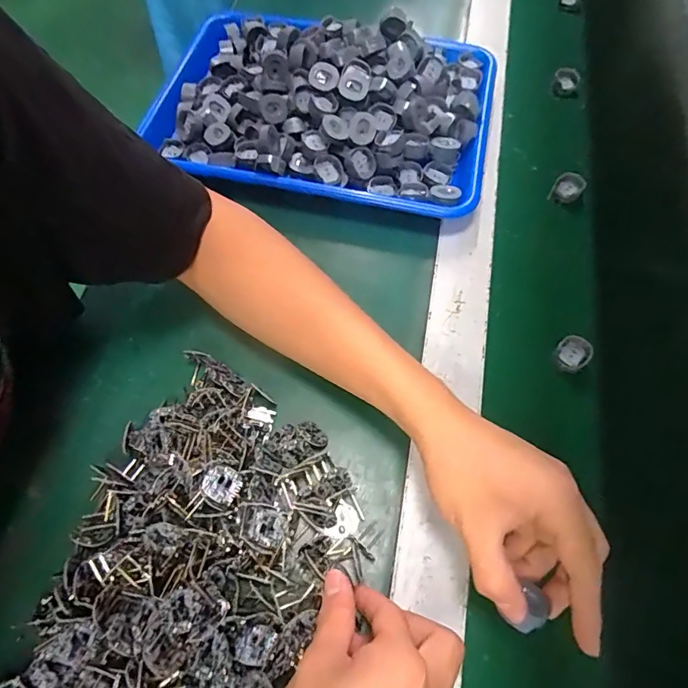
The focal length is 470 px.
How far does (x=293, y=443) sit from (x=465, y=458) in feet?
0.41

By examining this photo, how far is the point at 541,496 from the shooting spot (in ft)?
0.82

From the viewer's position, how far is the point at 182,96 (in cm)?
49.6

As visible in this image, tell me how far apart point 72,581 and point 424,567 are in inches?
8.79

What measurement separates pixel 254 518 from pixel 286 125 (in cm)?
36.8

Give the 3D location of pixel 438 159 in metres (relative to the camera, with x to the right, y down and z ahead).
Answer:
(0.092, -0.180, 0.464)

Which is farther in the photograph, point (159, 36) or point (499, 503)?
point (159, 36)

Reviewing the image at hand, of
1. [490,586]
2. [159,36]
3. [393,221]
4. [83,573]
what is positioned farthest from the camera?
[159,36]

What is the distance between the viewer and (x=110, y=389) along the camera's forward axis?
0.37 metres

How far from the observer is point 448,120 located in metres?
0.48

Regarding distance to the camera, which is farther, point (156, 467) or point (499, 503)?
point (156, 467)

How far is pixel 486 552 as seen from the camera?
0.26 meters

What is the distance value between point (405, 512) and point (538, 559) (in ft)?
0.29

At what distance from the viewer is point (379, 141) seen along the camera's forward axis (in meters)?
0.45

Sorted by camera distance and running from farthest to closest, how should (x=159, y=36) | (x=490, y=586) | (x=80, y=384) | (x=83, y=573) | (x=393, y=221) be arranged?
(x=159, y=36) > (x=393, y=221) > (x=80, y=384) > (x=83, y=573) > (x=490, y=586)

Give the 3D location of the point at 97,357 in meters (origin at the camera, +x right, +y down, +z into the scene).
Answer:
(-0.197, 0.011, 0.376)

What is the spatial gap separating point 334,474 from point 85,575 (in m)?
0.17

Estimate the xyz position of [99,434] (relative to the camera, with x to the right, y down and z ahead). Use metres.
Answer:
(-0.188, 0.070, 0.361)

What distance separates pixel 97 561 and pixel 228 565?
0.08m

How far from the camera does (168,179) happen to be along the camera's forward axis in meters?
0.31

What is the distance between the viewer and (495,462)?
0.865 feet

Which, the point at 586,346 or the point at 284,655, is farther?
the point at 586,346

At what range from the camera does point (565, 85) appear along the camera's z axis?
0.56m
